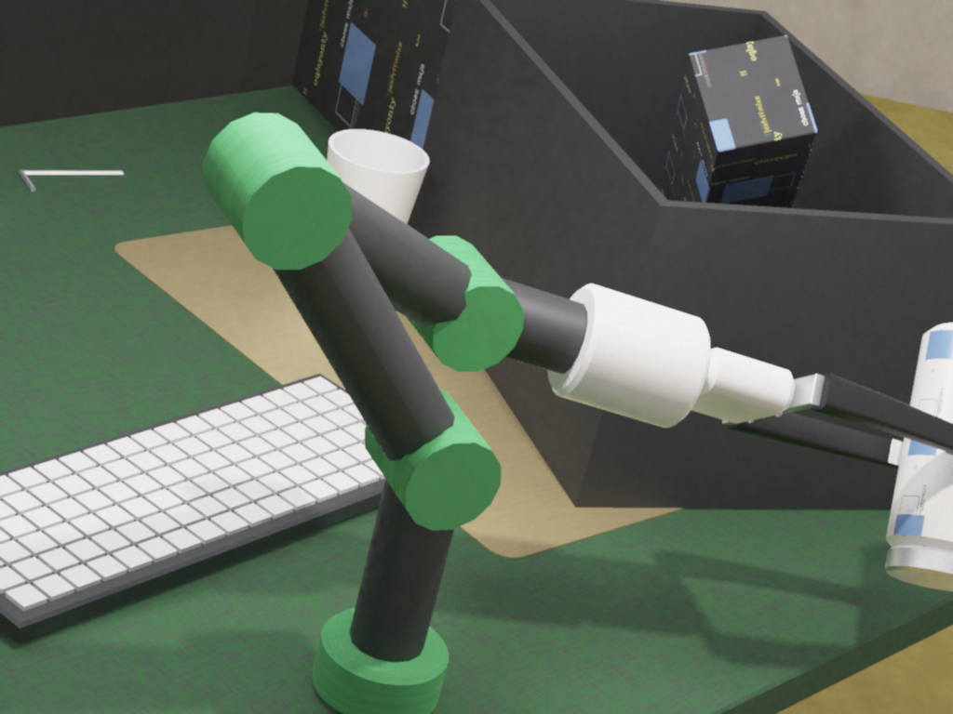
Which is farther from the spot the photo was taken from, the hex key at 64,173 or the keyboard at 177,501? The hex key
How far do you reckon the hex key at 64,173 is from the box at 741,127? 0.56 m
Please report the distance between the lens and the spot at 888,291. 1.50 m
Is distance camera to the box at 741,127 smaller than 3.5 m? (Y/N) Y
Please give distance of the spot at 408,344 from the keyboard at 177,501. 0.28 m
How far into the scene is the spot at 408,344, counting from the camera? 1.15 m
